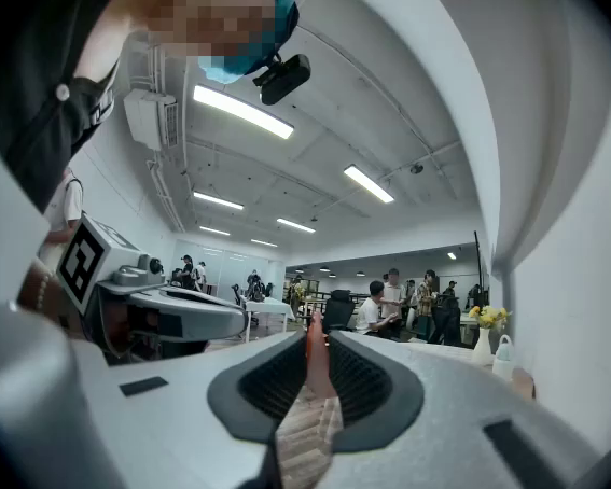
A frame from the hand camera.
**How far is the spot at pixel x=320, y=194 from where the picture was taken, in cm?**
Approximately 397.6 cm.

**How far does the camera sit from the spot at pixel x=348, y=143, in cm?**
236.5 cm or so.

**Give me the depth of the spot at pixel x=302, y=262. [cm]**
Approximately 646.1 cm.

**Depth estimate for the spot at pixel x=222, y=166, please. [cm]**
Its depth is about 356.4 cm.

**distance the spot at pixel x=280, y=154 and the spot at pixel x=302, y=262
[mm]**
Approximately 4339 mm.

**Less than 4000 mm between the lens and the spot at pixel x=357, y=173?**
Yes.

